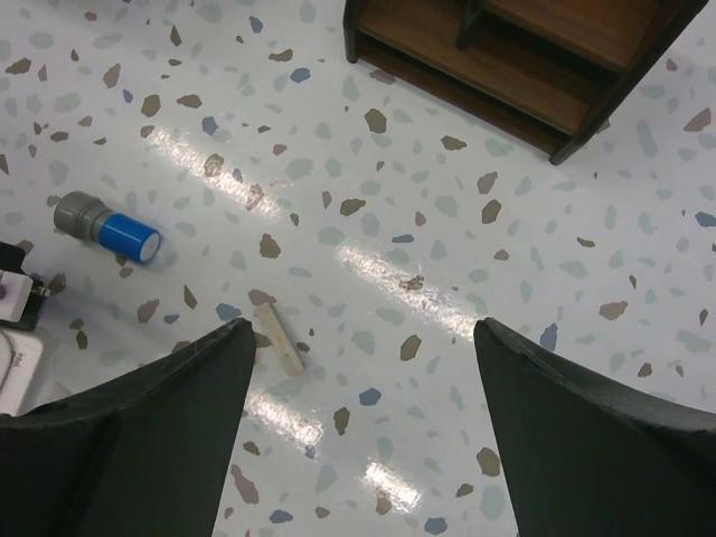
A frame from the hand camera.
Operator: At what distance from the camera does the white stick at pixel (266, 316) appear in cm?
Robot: 30.6 cm.
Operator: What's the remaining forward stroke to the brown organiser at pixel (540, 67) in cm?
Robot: 21.9 cm.
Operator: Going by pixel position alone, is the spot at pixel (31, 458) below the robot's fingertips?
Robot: Yes.
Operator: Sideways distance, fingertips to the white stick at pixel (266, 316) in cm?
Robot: 6.8 cm left.
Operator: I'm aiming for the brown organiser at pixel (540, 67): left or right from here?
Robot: Right.
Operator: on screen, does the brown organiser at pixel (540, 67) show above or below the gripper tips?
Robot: Above.
